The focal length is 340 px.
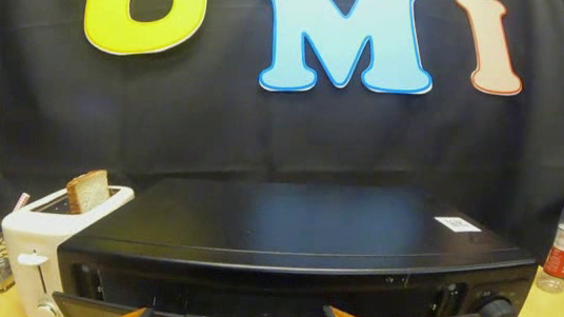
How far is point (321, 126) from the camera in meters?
0.659

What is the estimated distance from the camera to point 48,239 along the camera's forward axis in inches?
10.48

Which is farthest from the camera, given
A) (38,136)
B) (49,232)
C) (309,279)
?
(38,136)

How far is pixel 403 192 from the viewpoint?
1.195 feet

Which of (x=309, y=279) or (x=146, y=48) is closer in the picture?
(x=309, y=279)

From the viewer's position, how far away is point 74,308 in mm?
140

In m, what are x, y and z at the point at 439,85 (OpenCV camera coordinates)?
(0.336, -0.181, 0.669)

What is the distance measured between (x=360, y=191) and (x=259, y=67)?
0.392m

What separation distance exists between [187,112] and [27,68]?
1.320 feet

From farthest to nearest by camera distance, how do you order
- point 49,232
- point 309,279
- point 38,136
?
1. point 38,136
2. point 49,232
3. point 309,279

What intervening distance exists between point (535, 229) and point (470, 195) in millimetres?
234

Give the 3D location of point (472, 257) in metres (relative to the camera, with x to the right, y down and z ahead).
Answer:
(0.124, 0.069, 0.188)

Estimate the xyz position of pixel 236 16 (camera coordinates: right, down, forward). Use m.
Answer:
(-0.085, -0.330, 0.638)

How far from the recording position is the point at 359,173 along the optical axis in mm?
669

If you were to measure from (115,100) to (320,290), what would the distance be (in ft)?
1.998

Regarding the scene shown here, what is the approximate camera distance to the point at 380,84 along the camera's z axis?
2.167ft

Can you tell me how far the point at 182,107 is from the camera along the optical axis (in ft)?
2.097

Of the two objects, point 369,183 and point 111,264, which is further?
point 369,183

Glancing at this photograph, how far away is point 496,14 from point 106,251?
95.7 cm

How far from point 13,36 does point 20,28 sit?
2.7 centimetres

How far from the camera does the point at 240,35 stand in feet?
2.099

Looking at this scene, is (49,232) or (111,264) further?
(49,232)

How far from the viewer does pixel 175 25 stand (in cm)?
62.7
